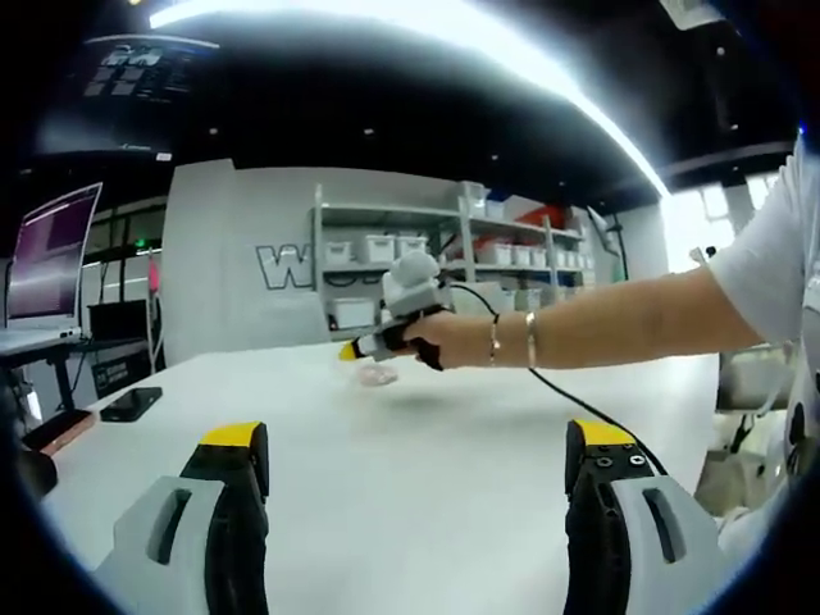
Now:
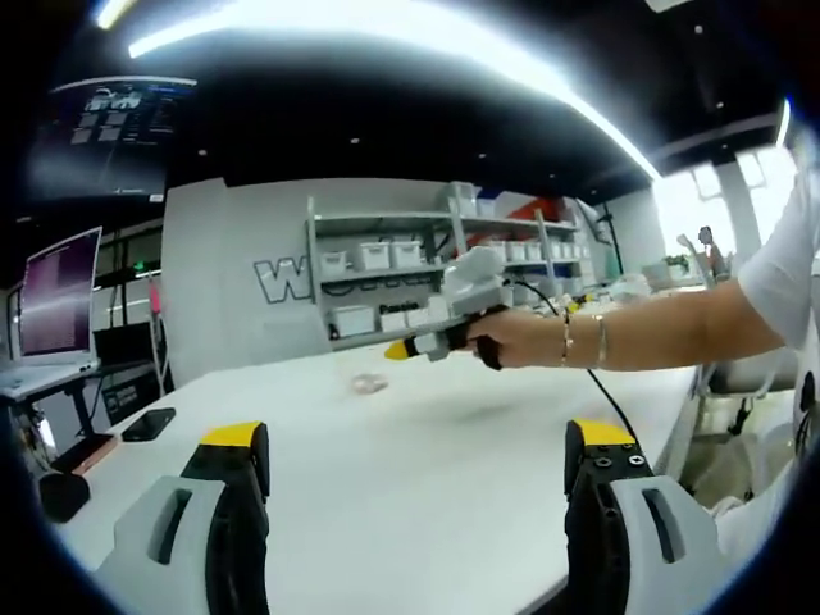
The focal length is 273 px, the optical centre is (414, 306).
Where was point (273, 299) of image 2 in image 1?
[273, 285]
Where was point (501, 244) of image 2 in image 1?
[507, 247]
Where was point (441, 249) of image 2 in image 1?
[446, 247]
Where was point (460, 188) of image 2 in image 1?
[470, 188]
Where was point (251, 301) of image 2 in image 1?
[251, 286]
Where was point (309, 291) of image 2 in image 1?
[310, 280]
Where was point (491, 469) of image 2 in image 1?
[537, 476]
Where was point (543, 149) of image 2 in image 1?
[556, 156]
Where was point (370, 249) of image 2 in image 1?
[376, 241]
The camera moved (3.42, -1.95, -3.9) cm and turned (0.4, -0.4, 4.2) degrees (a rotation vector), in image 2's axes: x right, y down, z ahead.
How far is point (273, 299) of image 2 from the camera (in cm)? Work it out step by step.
Same point in image 1: (273, 285)
Lens distortion: too large to triangulate
Estimated depth ≈ 253.8 cm
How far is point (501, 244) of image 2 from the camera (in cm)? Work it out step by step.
Same point in image 1: (507, 247)
Lens distortion: small
Corrected for the turn = (507, 247) rotated by (-0.4, 0.4, -4.2) degrees = (504, 242)
Disparity in x = 504 - 501 = 3 px, too small to triangulate
Estimated depth ≈ 321.7 cm
